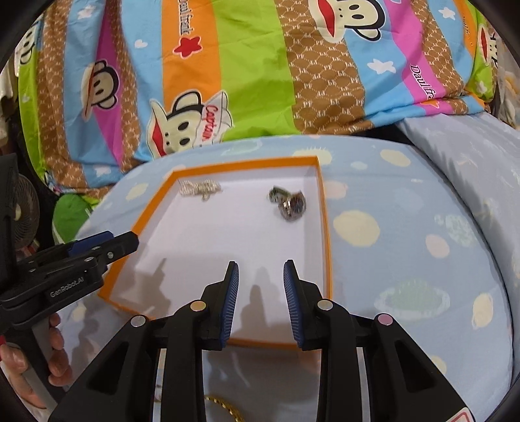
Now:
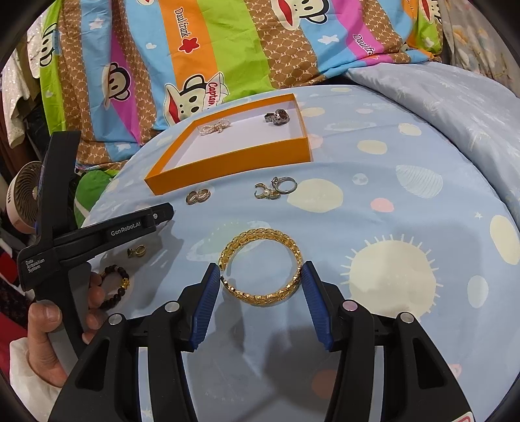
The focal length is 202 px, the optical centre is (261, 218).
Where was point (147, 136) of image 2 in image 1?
[128, 164]
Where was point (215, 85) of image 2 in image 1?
[215, 110]
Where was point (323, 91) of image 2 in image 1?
[371, 157]
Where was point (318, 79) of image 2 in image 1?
[361, 125]
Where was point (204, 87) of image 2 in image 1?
[200, 110]
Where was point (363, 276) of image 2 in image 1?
out of view
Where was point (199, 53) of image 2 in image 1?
[199, 59]
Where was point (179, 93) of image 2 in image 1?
[166, 116]
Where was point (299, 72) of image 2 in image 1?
[337, 110]
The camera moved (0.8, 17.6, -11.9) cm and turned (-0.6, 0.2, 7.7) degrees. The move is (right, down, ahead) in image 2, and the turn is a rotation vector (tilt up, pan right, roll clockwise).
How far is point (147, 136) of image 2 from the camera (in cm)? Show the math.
Same point in image 1: (128, 164)
Lens distortion: too large to triangulate
Estimated depth: about 56.1 cm
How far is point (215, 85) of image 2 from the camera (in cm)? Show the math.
Same point in image 1: (215, 110)
Lens distortion: too large to triangulate
Estimated depth: about 48.6 cm
